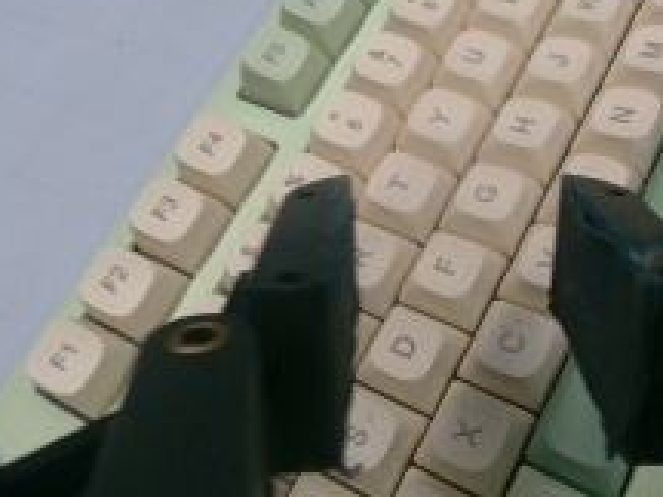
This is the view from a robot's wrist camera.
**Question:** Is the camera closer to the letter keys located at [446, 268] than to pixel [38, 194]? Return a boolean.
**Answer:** True

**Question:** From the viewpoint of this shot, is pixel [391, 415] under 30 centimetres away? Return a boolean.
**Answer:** True

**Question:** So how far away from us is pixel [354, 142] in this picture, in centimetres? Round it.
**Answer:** ~15 centimetres.

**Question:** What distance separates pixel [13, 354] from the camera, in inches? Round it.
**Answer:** ~8 inches.

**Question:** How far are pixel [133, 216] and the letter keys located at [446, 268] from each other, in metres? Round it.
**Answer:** ~0.07 metres.

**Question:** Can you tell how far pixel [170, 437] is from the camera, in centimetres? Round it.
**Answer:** ~6 centimetres.

